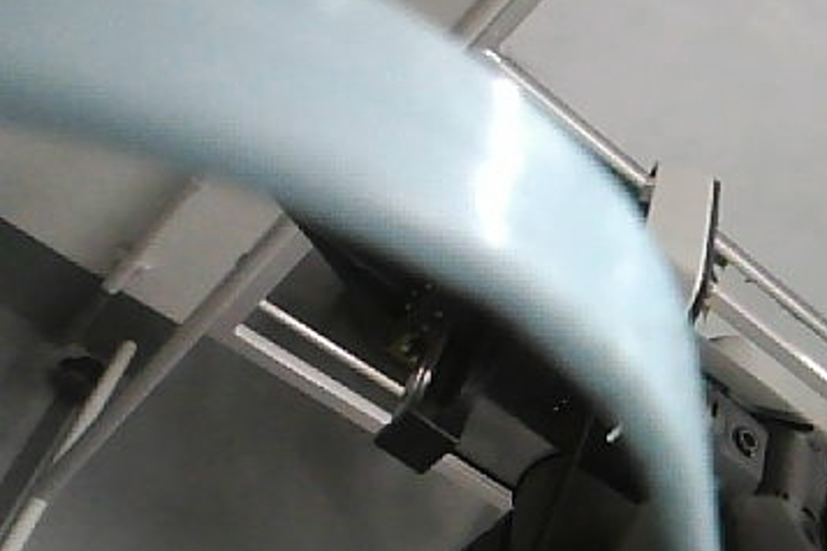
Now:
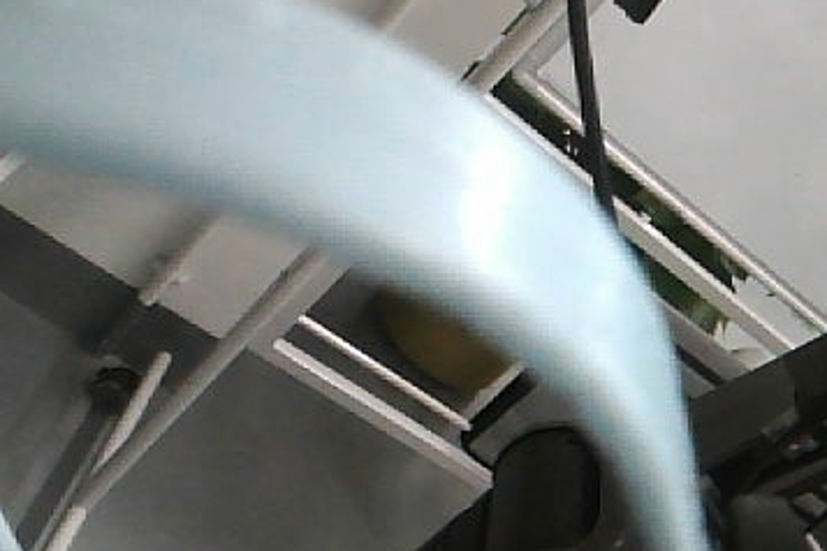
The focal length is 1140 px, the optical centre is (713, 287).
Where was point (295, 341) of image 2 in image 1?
[256, 327]
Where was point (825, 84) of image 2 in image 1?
[795, 59]
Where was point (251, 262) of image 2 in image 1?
[217, 250]
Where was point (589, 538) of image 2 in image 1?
moved
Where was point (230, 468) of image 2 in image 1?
[199, 460]
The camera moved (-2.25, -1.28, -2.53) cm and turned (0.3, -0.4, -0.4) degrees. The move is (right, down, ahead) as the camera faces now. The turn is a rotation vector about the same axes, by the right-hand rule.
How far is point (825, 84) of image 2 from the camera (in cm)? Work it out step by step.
Match in image 1: (795, 59)
Lens distortion: small
With the camera's turn undone = (795, 59) rotated by (-0.3, 0.4, 0.4) degrees = (804, 66)
Disparity in x = 804 − 825 = -21 px
Pixels from centre = 804 − 713 = 91 px
Depth = (focal length × move right − pixels from centre × move ahead) / disparity = (1140 × (-2.25) − 91 × (-2.53)) / (-21) = (-2565 − (-230.23)) / (-21) = -2334.77 / (-21) = 111.2 cm
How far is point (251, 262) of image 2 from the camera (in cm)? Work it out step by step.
Match in image 1: (217, 250)
Lens distortion: small
With the camera's turn undone = (217, 250) rotated by (-0.3, 0.4, 0.4) degrees = (227, 253)
Disparity in x = 227 − 251 = -24 px
Pixels from centre = 227 − 713 = -486 px
Depth = (focal length × move right − pixels from centre × move ahead) / disparity = (1140 × (-2.25) − (-486) × (-2.53)) / (-24) = (-2565 − 1229.58) / (-24) = -3794.58 / (-24) = 158.1 cm
